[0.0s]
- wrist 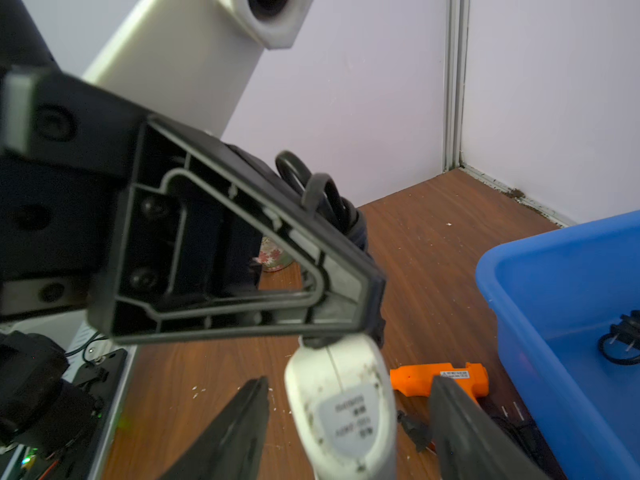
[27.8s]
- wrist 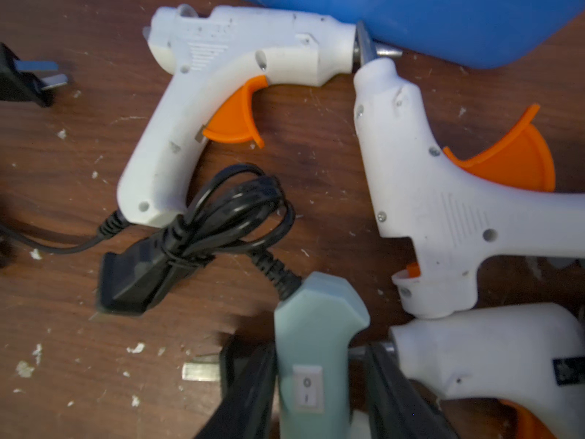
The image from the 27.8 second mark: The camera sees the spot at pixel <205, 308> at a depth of 5 in.
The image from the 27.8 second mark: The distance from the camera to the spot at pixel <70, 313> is 6 in.
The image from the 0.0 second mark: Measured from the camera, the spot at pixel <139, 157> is 3 in away.
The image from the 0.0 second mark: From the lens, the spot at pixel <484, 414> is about 3 in away.
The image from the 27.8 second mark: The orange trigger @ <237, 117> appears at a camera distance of 5 in.
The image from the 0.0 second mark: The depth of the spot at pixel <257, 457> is 3 in.
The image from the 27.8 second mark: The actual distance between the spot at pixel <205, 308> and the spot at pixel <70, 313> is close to 3 in.
